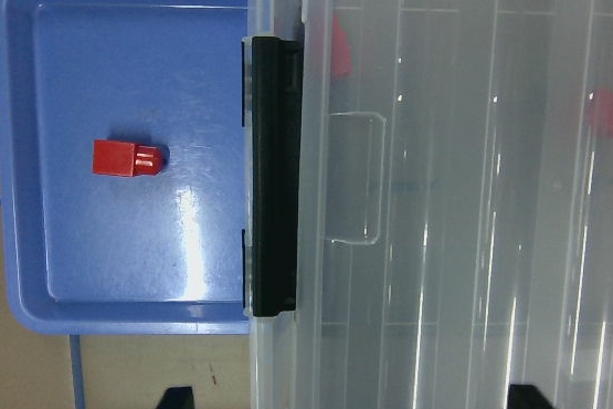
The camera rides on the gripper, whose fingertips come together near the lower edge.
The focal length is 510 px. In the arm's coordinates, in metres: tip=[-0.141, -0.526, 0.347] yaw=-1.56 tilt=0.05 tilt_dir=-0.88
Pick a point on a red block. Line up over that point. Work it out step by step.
Red block: at (120, 159)
Where the gripper would land: (316, 237)
Offset right in the image ≈ -0.174 m
Offset up in the image ≈ 0.079 m
Image right, in the arm's axes = (cos(yaw), sin(yaw)) = (cos(-1.56), sin(-1.56)) = (0.011, -1.000)
Image up, in the arm's axes = (-sin(yaw), cos(yaw)) = (1.000, 0.011)
Move = offset right × image right + offset up × image up = -0.174 × (0.011, -1.000) + 0.079 × (1.000, 0.011) = (0.077, 0.175) m
Target = tip + move = (-0.141, -0.526) + (0.077, 0.175) = (-0.064, -0.351) m
Length of the move = √(0.077² + 0.175²) = 0.191 m
Lined up already (within 0.02 m)? 0.191 ≥ 0.02, so no
